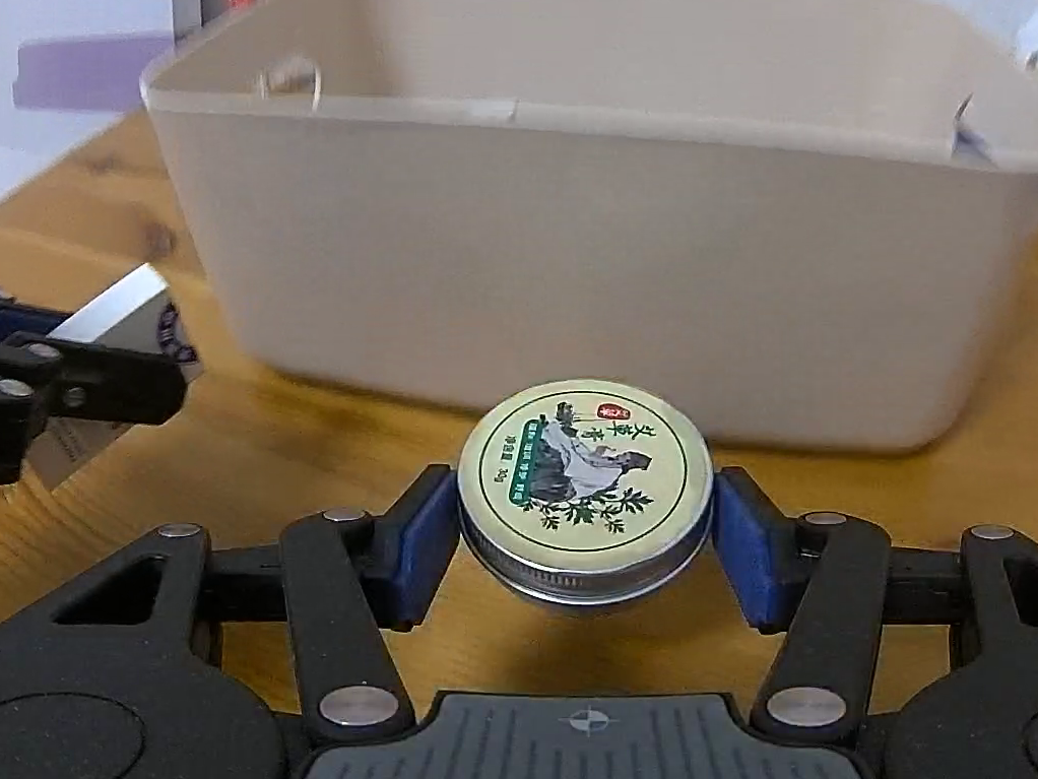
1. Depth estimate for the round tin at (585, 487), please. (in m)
Looks like 0.122m.
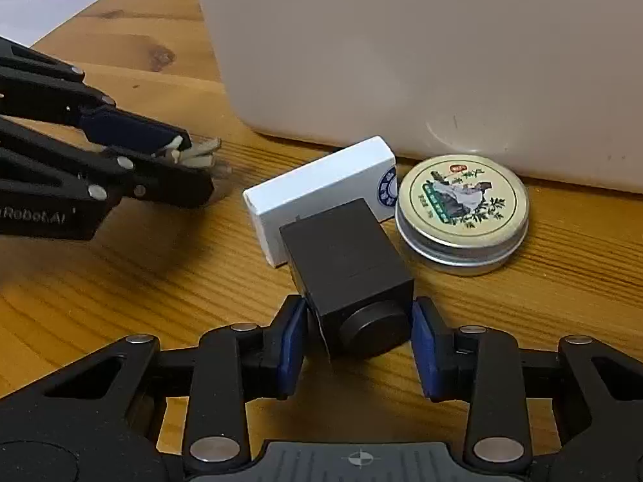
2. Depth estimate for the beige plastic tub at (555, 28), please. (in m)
Looks like 0.147m.
